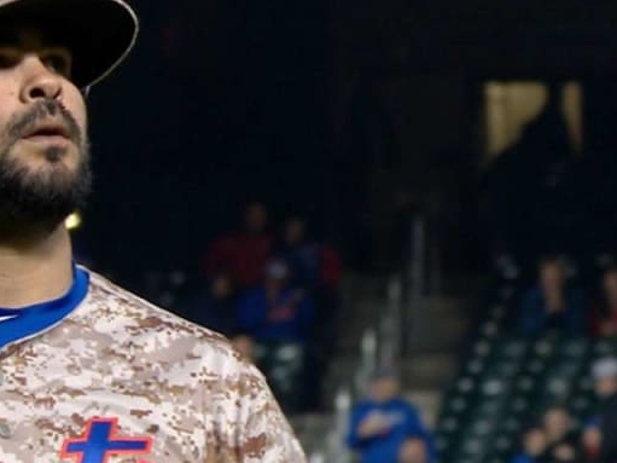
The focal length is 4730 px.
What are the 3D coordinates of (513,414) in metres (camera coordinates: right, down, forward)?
(0.55, 0.49, 12.68)

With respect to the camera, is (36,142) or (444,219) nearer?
(36,142)

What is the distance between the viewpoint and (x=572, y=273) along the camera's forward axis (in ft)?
43.2

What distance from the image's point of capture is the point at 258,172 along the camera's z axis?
12772mm

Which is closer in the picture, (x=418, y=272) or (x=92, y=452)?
(x=92, y=452)

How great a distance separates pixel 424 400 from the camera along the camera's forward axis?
1269 centimetres

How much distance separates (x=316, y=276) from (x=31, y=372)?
913cm

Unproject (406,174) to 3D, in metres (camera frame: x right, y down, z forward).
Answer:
(0.27, -0.15, 12.82)

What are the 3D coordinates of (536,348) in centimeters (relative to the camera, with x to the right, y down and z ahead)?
(63, 32, 1310)

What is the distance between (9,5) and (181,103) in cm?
905

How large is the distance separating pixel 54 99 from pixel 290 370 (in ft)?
29.0

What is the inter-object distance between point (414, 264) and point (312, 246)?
295 mm

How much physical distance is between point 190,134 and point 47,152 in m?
9.09

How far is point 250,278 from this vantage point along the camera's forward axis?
41.6 feet

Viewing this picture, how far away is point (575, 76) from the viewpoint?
1299 cm

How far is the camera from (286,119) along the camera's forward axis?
41.5 feet

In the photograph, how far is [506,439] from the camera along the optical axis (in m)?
12.4

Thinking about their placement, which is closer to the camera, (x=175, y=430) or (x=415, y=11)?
(x=175, y=430)

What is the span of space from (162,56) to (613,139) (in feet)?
4.72

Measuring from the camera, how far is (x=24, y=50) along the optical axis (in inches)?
153

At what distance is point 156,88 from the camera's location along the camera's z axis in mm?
12744
